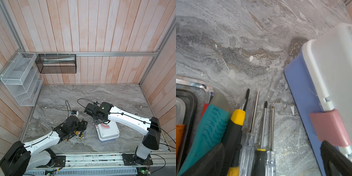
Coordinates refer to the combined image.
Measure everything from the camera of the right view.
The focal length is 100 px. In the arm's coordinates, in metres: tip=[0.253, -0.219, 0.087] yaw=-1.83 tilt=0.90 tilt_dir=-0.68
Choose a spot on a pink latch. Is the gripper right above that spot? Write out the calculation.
Pink latch: at (330, 126)
Where the gripper would land: (250, 139)
Error right in the picture ≈ 0.101 m
Error up in the picture ≈ 0.017 m
Picture right, in the arm's axes = (cos(yaw), sin(yaw)) = (cos(-1.83), sin(-1.83)) = (-0.256, -0.967)
Picture up, in the arm's axes = (-sin(yaw), cos(yaw)) = (0.967, -0.256)
Move = error right * picture right + error up * picture up = 0.101 * (-0.256, -0.967) + 0.017 * (0.967, -0.256) = (-0.009, -0.102) m
Target = tip + move = (0.253, -0.219) + (-0.009, -0.102) = (0.244, -0.321) m
Length of the move = sqrt((-0.009)^2 + (-0.102)^2) = 0.102 m
Lined up (within 0.02 m)? 0.102 >= 0.02, so no
